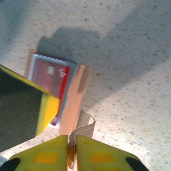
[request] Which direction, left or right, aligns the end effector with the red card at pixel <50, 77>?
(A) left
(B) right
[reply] (A)
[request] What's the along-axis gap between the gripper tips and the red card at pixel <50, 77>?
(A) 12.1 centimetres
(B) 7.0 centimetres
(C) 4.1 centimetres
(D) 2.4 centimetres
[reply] (A)
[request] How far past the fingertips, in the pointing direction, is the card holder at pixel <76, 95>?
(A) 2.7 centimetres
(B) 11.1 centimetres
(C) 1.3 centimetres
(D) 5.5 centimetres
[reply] (B)
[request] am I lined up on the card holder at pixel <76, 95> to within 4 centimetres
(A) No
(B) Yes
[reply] (B)
